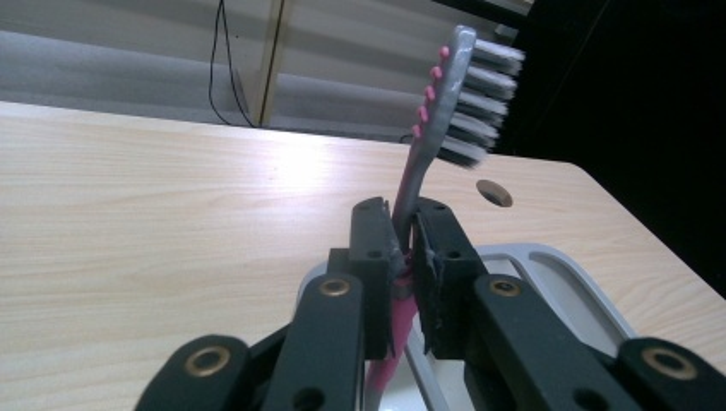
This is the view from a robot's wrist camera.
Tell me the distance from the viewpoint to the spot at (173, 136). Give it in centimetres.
33.8
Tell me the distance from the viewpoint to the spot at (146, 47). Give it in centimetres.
122.1
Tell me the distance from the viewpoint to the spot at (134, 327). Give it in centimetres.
20.8
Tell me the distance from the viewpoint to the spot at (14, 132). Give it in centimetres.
28.0
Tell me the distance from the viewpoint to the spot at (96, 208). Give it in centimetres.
25.7
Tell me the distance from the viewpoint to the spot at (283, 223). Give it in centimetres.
30.4
